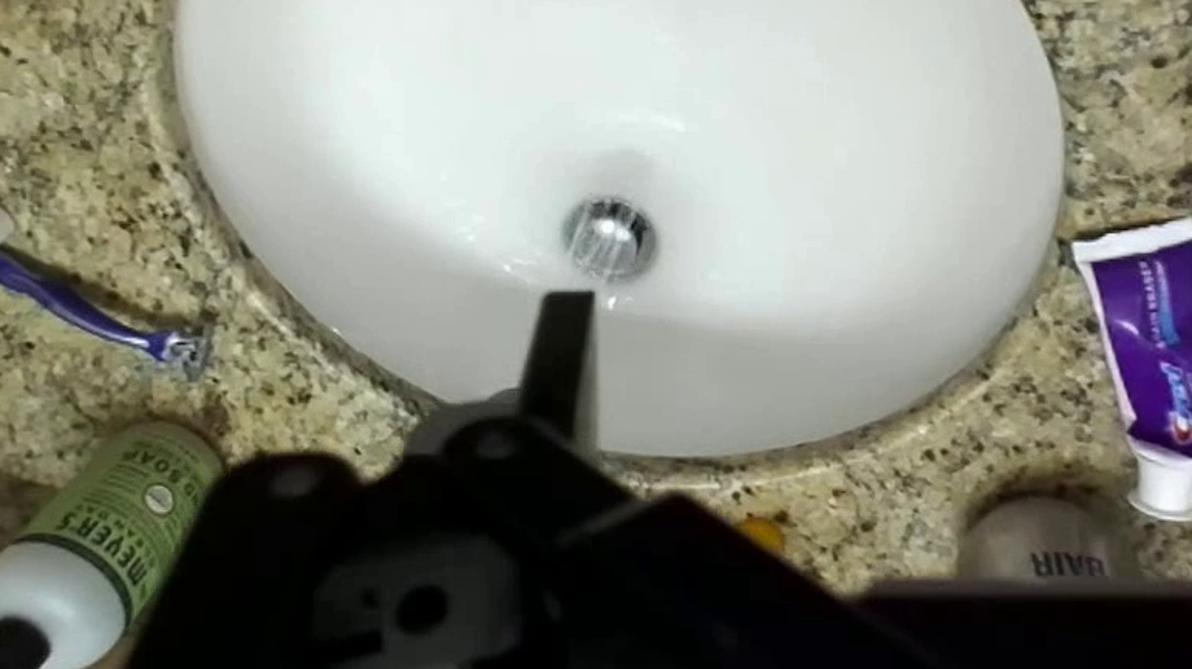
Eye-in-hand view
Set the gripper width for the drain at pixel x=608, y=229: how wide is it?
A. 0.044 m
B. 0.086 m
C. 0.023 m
A
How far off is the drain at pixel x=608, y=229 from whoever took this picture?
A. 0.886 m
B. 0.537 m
B
